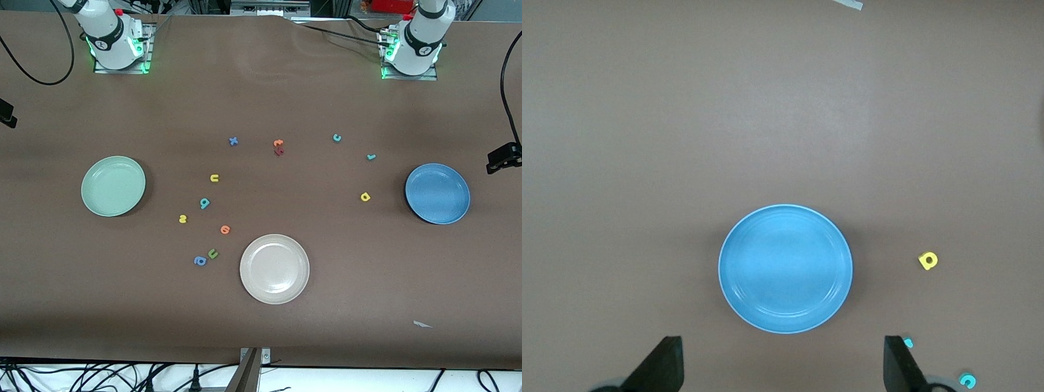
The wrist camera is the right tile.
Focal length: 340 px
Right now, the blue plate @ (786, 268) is 36 cm from the gripper tips.
